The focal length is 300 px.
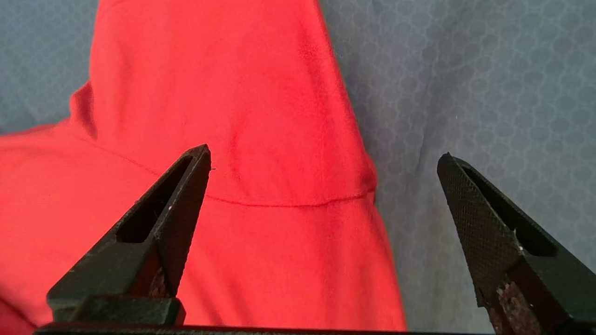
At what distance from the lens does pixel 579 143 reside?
0.12 meters

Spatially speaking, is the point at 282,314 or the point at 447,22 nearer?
the point at 447,22

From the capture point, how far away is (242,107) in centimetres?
16.1

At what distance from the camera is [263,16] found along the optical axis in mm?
149

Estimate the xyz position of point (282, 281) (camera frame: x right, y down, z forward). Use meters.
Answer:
(-0.010, 0.065, 0.175)

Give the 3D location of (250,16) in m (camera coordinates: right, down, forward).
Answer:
(-0.025, -0.077, 0.151)

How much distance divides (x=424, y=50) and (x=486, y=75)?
2.7 cm

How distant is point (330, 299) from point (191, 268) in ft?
0.32

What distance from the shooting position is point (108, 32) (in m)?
0.18

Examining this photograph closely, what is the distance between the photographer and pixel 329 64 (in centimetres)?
14.0

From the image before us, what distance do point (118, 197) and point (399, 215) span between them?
17.9 centimetres

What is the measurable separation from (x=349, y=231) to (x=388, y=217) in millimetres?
20

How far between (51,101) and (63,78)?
0.02m

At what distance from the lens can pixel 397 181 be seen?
143 mm

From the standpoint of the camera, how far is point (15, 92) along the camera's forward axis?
0.721 feet

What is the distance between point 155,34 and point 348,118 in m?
0.12

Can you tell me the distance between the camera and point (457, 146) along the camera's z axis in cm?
13.1

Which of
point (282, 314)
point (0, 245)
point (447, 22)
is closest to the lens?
point (447, 22)

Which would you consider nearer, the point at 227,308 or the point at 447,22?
the point at 447,22

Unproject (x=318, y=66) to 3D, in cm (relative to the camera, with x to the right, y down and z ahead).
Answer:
(0.9, -4.9, 14.3)

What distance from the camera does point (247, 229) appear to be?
17.7 centimetres

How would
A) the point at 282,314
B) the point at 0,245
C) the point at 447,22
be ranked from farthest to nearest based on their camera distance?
the point at 0,245 > the point at 282,314 > the point at 447,22
